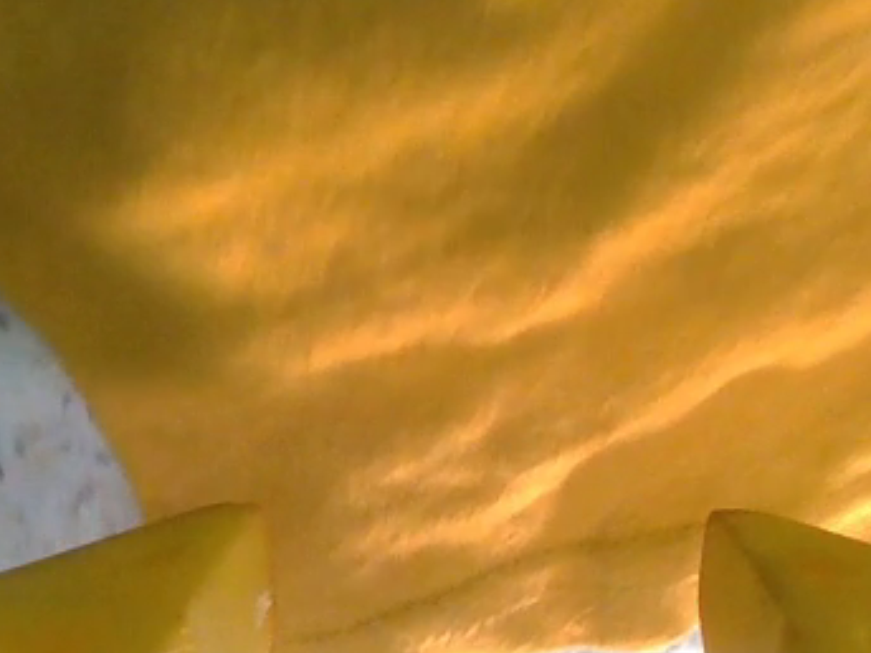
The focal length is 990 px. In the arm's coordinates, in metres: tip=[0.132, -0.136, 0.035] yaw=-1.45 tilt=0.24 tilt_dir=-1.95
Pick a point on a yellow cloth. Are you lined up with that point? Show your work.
Yellow cloth: at (553, 79)
Spot straight below the gripper: (440, 384)
Error right in the picture ≈ 0.012 m
Error up in the picture ≈ 0.038 m
Picture right, in the arm's axes = (cos(yaw), sin(yaw)) = (cos(-1.45), sin(-1.45)) = (0.121, -0.993)
Picture up, in the arm's axes = (-sin(yaw), cos(yaw)) = (0.993, 0.121)
Move = error right × picture right + error up × picture up = 0.012 × (0.121, -0.993) + 0.038 × (0.993, 0.121) = (0.039, -0.007) m
Goal = tip + move = (0.132, -0.136) + (0.039, -0.007) = (0.171, -0.143) m
Distance to move = √(0.039² + (-0.007)²) = 0.040 m
Lined up (within 0.02 m)? 0.040 ≥ 0.02, so no
